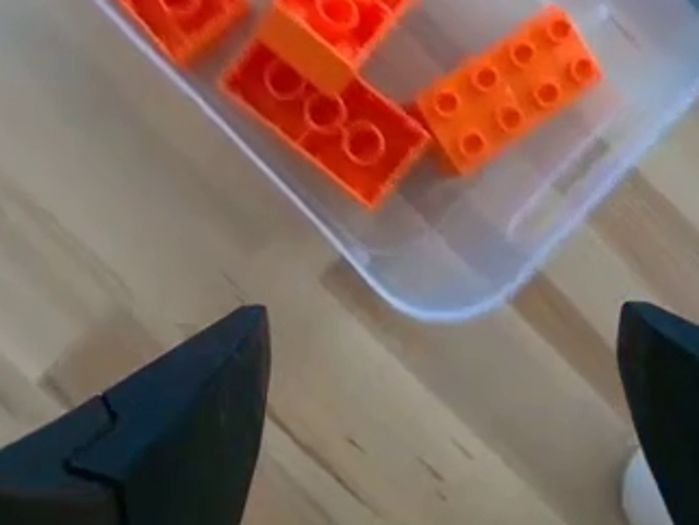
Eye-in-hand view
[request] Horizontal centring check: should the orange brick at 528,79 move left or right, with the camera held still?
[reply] Left
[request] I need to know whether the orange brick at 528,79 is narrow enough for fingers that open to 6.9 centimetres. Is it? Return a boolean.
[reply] True
